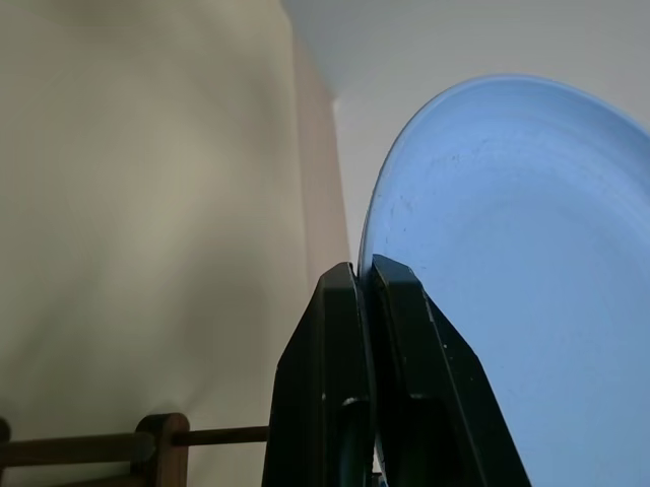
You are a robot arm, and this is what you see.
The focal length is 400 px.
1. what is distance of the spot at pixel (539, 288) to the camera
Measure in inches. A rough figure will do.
Roughly 5 in.
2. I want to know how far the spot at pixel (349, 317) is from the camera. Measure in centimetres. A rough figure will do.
Depth: 7 cm.
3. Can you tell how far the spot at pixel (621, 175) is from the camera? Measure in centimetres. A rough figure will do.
About 17 cm.
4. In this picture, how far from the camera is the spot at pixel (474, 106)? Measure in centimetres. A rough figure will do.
The depth is 14 cm.
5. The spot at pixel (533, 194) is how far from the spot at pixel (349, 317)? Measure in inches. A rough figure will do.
I'd say 5 in.
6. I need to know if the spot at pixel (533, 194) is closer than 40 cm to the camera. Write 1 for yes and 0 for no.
1
